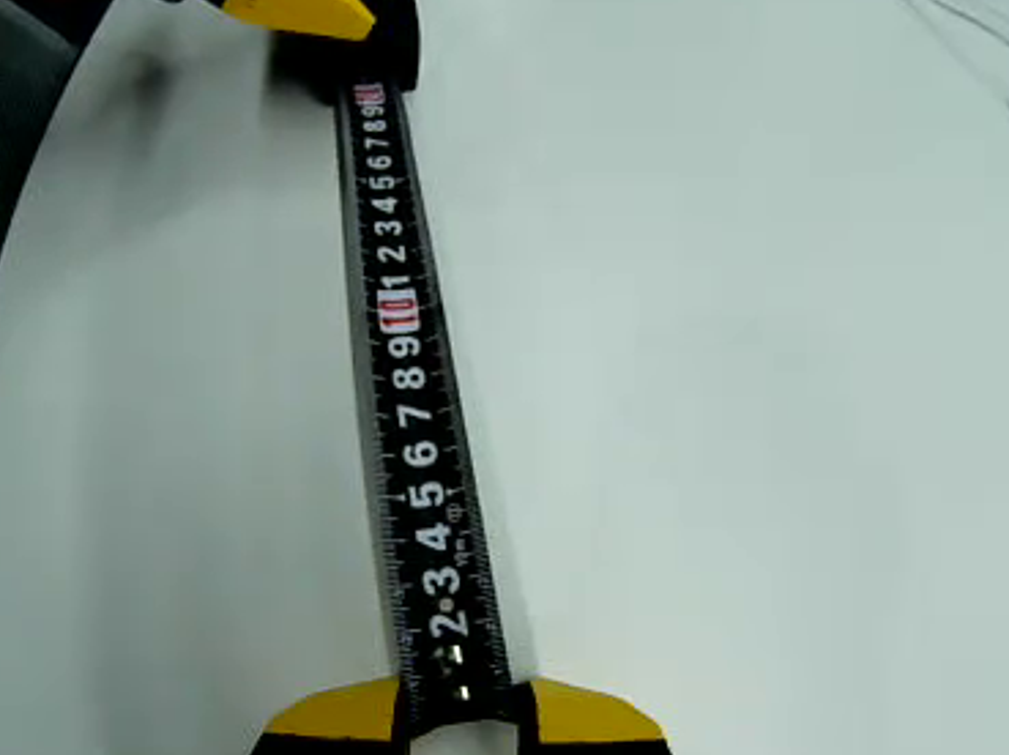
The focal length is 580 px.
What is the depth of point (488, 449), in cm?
14.5
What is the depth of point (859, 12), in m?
0.22
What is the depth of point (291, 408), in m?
0.15
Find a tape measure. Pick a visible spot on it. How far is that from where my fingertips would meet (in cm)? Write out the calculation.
Where the fingertips would meet: pixel (481, 657), depth ≈ 12.5 cm
Tape measure: pixel (433, 545), depth ≈ 11.5 cm
Ahead = object depth − fingertip depth = 11.5 − 12.5 = -1.0 cm
Right of the fingertips ≈ -1.0 cm
Down from the fingertips ≈ -3.1 cm
Total distance = √(ahead² + right² + down²) = √((-1.0)² + (-1.0)² + (-3.1)²) = 3.4 cm
